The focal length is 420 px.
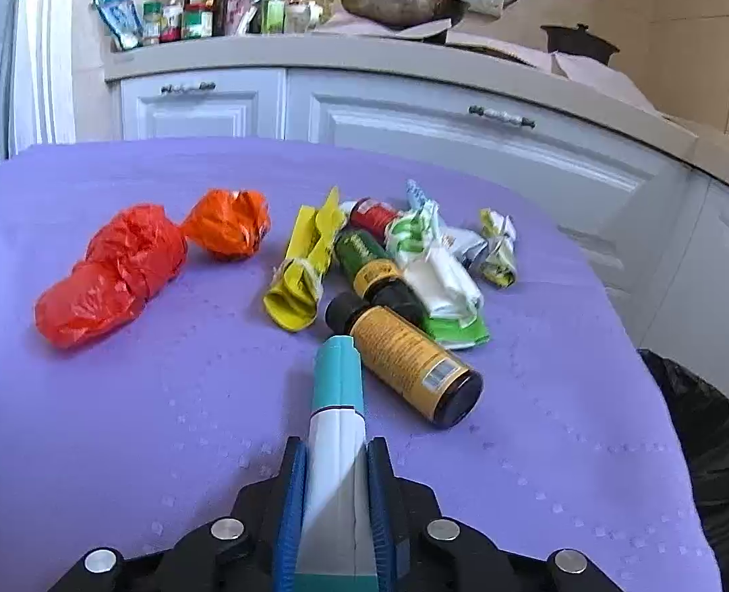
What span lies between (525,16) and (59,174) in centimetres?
124.7

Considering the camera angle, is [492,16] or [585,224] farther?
[492,16]

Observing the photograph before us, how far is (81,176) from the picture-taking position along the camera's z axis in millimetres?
381

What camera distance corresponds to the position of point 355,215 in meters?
0.276

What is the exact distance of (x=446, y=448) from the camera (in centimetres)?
13.5

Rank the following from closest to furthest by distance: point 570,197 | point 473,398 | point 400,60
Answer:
point 473,398
point 400,60
point 570,197

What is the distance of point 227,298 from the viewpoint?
19.7 cm

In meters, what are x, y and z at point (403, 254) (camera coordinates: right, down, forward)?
(0.020, -0.021, 0.212)

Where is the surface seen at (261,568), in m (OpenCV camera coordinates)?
(-0.019, 0.050, 0.063)

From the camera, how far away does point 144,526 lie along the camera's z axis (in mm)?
93

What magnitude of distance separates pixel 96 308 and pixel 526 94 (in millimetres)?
719

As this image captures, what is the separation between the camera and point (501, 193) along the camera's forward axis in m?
0.441

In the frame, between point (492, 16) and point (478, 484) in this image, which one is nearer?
point (478, 484)

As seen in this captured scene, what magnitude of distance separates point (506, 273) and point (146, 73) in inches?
33.11

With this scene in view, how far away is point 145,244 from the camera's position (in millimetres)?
175

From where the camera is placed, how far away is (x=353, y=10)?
81.3 centimetres

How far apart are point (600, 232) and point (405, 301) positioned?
736mm

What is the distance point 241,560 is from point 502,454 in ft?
0.330

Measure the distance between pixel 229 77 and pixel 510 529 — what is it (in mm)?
824

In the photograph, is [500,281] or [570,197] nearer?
[500,281]

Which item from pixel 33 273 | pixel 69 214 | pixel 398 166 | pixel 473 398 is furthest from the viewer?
pixel 398 166

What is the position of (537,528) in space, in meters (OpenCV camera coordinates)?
(0.057, 0.071, 0.108)

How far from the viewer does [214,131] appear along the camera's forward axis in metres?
0.757
